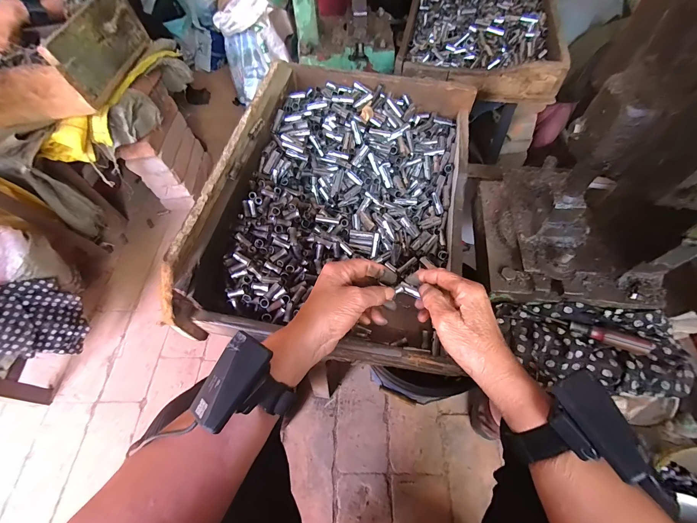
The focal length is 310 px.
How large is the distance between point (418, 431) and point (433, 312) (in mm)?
520

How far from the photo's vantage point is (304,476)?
0.664 metres

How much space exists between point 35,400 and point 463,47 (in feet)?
4.169

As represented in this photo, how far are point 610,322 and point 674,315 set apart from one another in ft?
1.042

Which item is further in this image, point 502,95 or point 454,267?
point 502,95

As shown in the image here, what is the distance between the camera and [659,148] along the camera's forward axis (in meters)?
0.256

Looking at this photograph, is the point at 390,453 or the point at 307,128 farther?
the point at 390,453

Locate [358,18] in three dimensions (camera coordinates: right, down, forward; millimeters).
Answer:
(23, -562, 711)

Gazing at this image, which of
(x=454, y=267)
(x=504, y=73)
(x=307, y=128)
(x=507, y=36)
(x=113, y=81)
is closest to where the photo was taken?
(x=454, y=267)

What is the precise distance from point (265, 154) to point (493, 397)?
1.432ft

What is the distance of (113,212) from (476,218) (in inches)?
41.95

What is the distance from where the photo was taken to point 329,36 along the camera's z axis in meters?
0.732

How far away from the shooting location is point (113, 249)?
3.289ft

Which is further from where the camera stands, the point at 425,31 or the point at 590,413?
the point at 425,31

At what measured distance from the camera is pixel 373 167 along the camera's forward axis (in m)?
0.518

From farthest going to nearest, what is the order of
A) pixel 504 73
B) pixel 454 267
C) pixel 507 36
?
pixel 507 36 > pixel 504 73 > pixel 454 267

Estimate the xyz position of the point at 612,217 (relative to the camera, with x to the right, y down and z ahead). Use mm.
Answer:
(385, -64, 448)

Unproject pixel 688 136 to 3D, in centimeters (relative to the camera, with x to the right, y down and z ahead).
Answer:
(26.0, -9.5, 23.5)

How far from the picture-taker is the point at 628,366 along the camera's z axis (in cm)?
37.1

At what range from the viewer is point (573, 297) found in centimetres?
40.8

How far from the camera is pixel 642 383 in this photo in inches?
14.41

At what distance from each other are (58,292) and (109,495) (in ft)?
2.281

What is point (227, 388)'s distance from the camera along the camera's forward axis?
0.759ft
